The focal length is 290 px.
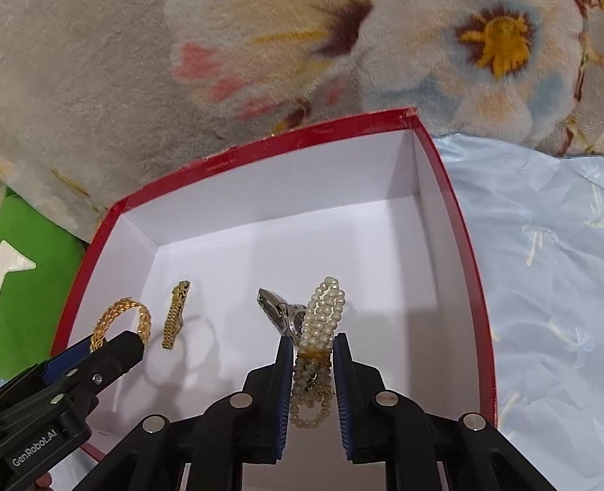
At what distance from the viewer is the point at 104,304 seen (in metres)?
0.253

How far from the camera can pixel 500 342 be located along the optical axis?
15.3cm

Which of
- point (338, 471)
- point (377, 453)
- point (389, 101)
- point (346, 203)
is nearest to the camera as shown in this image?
point (377, 453)

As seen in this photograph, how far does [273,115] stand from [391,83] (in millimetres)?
104

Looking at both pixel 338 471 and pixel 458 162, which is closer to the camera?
pixel 338 471

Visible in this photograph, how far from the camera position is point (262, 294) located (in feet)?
0.747

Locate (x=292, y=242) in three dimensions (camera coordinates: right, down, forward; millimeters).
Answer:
(-9, -3, 263)

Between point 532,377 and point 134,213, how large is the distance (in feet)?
1.334

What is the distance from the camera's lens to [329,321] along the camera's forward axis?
0.133m

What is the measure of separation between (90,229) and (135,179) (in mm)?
154

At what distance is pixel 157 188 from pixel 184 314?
0.428ft

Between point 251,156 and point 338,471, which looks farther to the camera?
point 251,156

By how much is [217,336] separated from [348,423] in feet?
0.618

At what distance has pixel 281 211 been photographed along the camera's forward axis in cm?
27.9

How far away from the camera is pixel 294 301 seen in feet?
0.741

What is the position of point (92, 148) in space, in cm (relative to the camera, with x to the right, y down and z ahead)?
(-23.7, -11.7, 24.9)

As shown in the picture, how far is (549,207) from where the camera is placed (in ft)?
0.569

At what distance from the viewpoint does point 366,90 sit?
0.209 metres

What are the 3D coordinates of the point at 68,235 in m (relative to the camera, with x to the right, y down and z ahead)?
(-0.387, -0.029, 0.361)

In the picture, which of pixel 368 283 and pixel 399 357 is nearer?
pixel 399 357

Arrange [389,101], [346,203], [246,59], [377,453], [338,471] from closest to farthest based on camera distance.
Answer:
[377,453] < [338,471] < [246,59] < [389,101] < [346,203]

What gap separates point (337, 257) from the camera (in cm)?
23.6

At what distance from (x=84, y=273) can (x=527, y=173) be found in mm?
439
